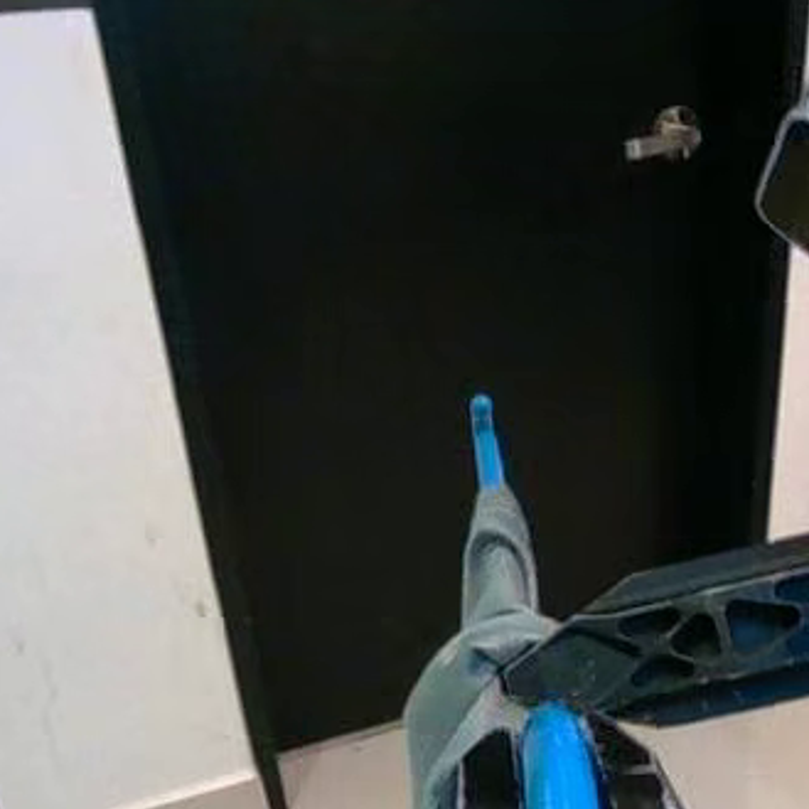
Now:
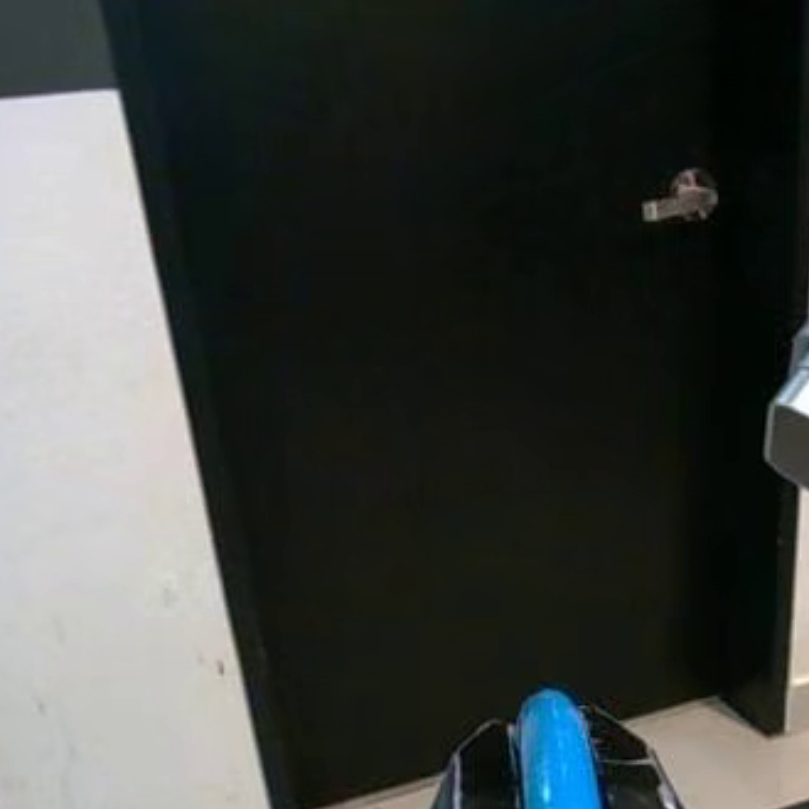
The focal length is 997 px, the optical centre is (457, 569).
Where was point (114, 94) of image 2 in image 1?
[87, 14]
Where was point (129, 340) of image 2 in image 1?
[105, 275]
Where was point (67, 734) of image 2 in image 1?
[47, 673]
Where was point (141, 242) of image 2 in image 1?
[117, 173]
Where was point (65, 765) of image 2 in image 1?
[45, 705]
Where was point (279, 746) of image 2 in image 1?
[259, 686]
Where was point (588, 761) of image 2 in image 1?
on the gripper
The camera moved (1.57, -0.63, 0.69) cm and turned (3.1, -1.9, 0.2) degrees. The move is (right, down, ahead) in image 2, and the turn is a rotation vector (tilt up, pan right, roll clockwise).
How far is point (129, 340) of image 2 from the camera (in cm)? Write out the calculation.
Same point in image 1: (105, 275)
Lens distortion: small
With the camera's turn undone = (105, 275) rotated by (-3.1, 1.9, -0.2) degrees = (146, 337)
Disparity in x = 146 - 129 = 17 px
Pixels from centre = 146 - 457 = -311 px
Depth = (focal length * move right - pixels from centre * move ahead) / disparity = (997 * 1.57 - (-311) * 0.69) / 17 = (1565.29 - (-214.59)) / 17 = 1779.88 / 17 = 104.7 cm
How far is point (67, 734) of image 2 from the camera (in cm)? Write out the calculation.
Same point in image 1: (47, 673)
Lens distortion: small
With the camera's turn undone = (47, 673) rotated by (-3.1, 1.9, -0.2) degrees = (83, 728)
Disparity in x = 83 - 67 = 16 px
Pixels from centre = 83 - 457 = -374 px
Depth = (focal length * move right - pixels from centre * move ahead) / disparity = (997 * 1.57 - (-374) * 0.69) / 16 = (1565.29 - (-258.06)) / 16 = 1823.35 / 16 = 114.0 cm
